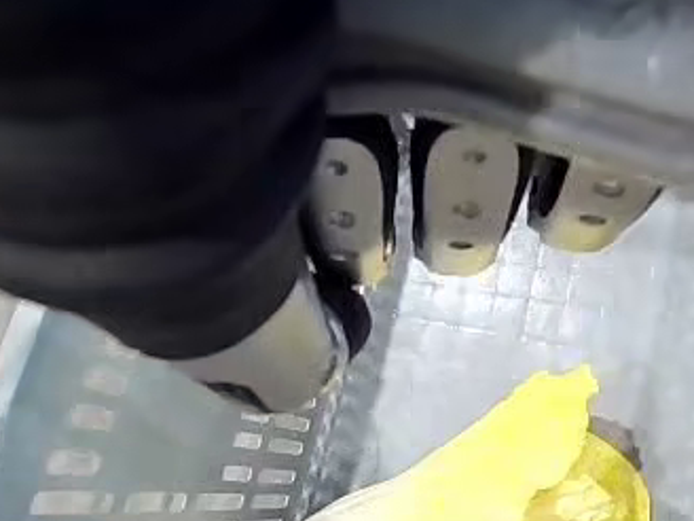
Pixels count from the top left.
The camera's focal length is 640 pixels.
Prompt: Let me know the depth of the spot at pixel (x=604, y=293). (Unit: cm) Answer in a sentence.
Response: I'd say 34.9 cm.

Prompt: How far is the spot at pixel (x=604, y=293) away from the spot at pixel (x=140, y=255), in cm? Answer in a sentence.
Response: I'd say 32.9 cm.

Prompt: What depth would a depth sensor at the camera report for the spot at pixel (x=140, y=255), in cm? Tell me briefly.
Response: Estimated at 6.4 cm.

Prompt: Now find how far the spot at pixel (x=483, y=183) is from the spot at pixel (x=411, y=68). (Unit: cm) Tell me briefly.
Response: Best guess: 3.5 cm.

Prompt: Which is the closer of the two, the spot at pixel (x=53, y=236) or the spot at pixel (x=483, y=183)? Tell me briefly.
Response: the spot at pixel (x=53, y=236)

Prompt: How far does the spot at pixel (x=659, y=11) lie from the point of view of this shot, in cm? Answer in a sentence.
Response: The camera is 5.3 cm from the spot at pixel (x=659, y=11).

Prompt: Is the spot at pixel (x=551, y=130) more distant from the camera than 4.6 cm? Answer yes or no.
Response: Yes.

